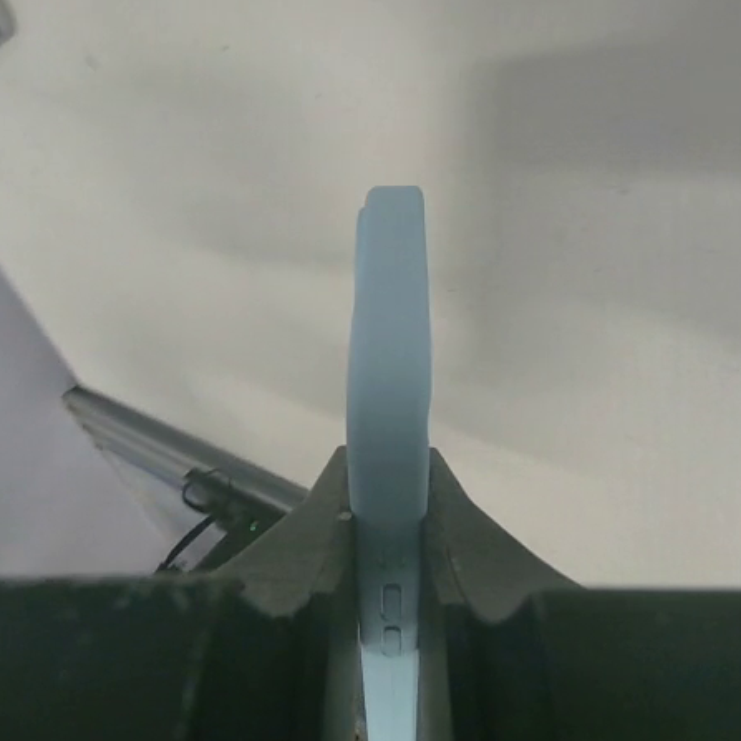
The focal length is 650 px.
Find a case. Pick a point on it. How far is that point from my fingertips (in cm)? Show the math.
Where the fingertips would meet: pixel (390, 456), depth ≈ 14.9 cm
Case: pixel (390, 339), depth ≈ 8.8 cm
Forward = object depth - fingertip depth = 8.8 - 14.9 = -6.1 cm
Right of the fingertips ≈ 0.1 cm
Down from the fingertips ≈ -2.3 cm
Straight-line distance = sqrt(forward^2 + right^2 + down^2) = sqrt((-6.1)^2 + 0.1^2 + (-2.3)^2) = 6.5 cm
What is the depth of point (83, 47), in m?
0.263
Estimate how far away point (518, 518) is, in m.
0.297
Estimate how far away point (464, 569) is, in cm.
7.8
